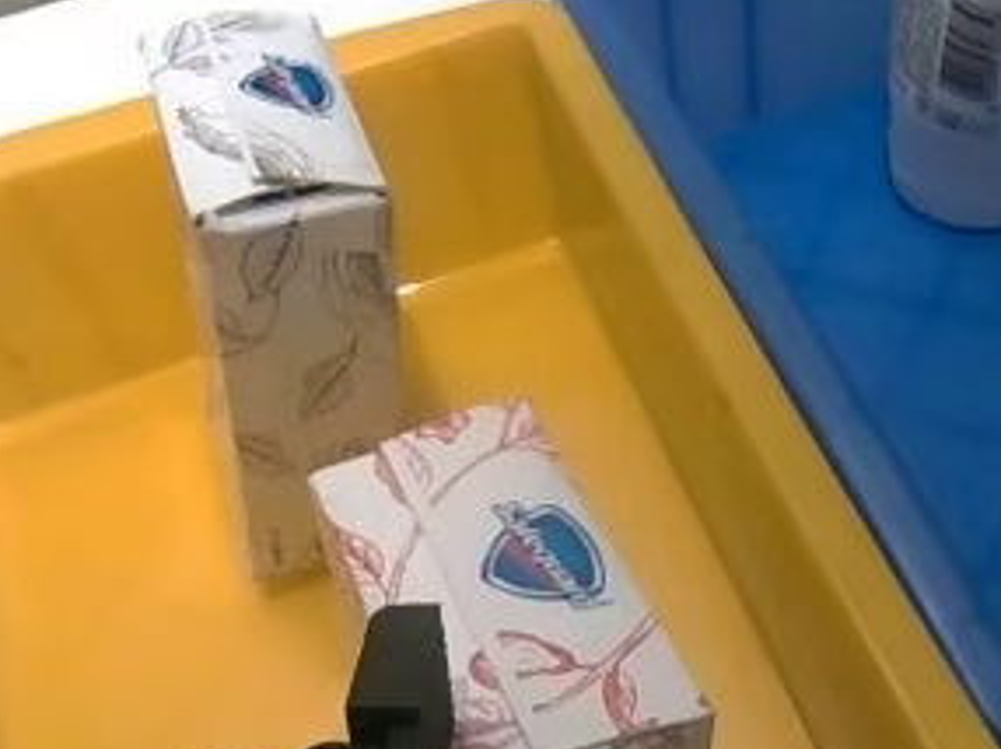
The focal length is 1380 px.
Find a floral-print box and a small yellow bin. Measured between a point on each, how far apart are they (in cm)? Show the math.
Floral-print box: pixel (292, 264), depth ~ 23.2 cm
Small yellow bin: pixel (12, 631), depth ~ 29.4 cm
Difference across the image ~ 10.4 cm
Depth difference = 29.4 - 23.2 = 6.2 cm
Distance = sqrt(difference across the image**2 + depth difference**2) = sqrt(10.4**2 + 6.2**2) = 12.1 cm
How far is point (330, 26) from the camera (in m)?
0.417
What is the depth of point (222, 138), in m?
0.232
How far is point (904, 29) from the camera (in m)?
0.322
